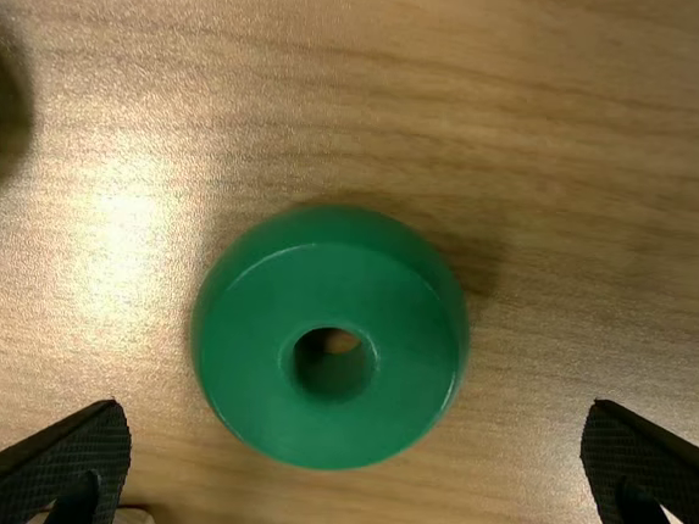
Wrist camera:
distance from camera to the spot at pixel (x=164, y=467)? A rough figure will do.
12 cm
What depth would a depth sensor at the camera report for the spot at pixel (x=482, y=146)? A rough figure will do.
10 cm
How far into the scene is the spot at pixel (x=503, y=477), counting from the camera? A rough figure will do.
13 cm
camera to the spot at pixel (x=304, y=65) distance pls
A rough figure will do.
9 cm
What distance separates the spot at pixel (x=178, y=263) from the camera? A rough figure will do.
11 cm
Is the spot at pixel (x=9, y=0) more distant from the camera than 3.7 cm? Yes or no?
yes
